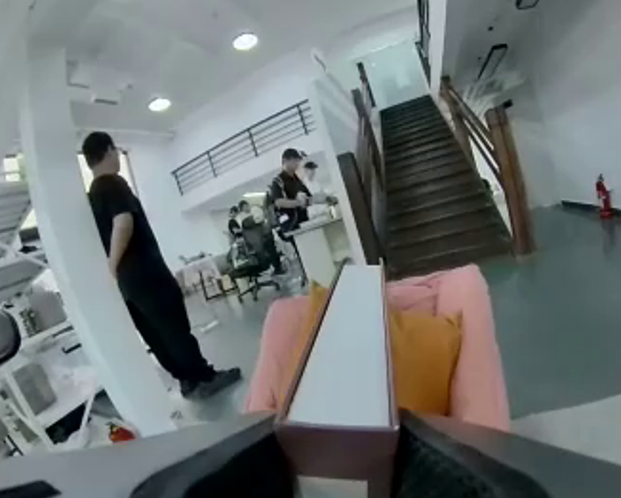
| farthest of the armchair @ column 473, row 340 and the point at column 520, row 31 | the point at column 520, row 31 |
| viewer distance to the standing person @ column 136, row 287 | 1.45 m |
